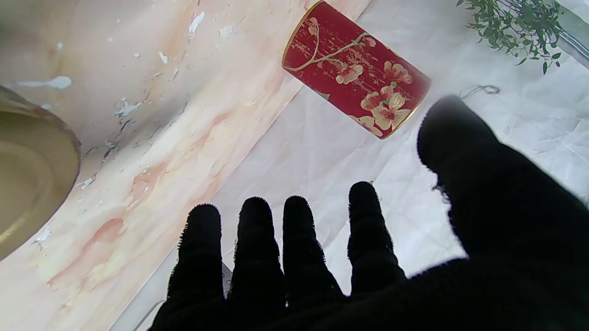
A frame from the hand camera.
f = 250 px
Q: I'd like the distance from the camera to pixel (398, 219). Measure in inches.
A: The camera is 19.5 in from pixel (398, 219).
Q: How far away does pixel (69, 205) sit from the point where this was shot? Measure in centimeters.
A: 15.6 cm from the camera.
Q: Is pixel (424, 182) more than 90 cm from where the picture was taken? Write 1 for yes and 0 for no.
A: 0
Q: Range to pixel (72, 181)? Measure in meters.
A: It's 0.115 m away.
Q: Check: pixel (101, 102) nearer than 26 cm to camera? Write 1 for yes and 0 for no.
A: 1
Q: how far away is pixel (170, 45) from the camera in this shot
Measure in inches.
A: Somewhere near 5.8 in.
